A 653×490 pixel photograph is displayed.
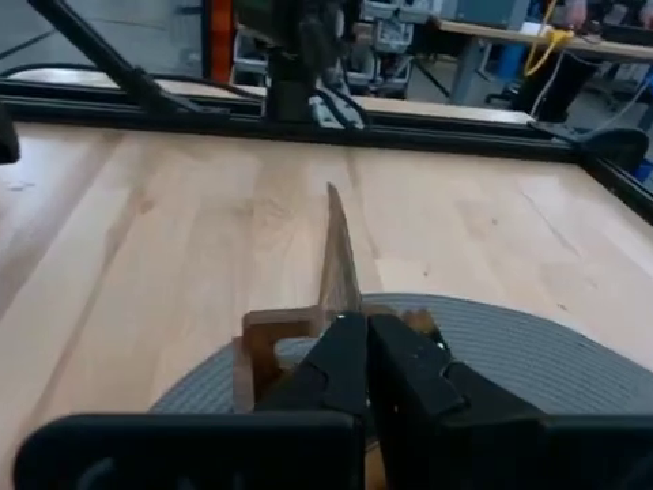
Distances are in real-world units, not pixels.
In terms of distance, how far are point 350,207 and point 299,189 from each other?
5.1 centimetres

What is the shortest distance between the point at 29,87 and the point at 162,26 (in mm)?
2590

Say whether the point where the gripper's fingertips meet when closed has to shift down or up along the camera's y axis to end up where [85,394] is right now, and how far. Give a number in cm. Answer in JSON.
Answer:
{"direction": "down", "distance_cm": 5.5}

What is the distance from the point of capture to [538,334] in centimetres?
28.9

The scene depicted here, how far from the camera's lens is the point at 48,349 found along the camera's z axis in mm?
239

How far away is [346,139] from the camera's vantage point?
1.634 feet

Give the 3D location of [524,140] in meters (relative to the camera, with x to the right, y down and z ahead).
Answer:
(0.237, -0.124, 0.534)

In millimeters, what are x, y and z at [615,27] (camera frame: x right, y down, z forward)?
(1302, -977, 2006)

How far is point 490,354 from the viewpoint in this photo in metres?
0.272

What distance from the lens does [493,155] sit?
1.729ft

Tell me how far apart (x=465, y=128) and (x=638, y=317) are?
30.9cm

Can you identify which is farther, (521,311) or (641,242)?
(641,242)

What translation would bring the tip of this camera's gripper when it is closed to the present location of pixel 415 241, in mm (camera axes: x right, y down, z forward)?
(63, -22, 257)

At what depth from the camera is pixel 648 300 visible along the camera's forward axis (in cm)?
33.9

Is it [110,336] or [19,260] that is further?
[19,260]

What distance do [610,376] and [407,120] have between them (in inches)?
14.52

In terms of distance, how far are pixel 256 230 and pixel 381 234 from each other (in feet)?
0.334

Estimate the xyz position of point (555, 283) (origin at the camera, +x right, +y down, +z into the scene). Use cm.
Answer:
(17.6, 3.0, 34.2)

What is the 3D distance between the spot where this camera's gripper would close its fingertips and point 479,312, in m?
0.215

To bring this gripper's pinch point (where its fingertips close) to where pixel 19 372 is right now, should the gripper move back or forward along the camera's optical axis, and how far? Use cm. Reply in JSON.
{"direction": "forward", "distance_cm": 11.6}

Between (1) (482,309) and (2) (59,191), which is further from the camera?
(2) (59,191)

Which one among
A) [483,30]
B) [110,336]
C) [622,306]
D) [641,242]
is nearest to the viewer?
[110,336]

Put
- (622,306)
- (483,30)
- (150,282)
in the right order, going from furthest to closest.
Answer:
(483,30)
(622,306)
(150,282)

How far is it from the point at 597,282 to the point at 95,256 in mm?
375

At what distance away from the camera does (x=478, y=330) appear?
287mm

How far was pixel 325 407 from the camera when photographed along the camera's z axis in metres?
0.061

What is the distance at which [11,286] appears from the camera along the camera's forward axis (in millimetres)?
272
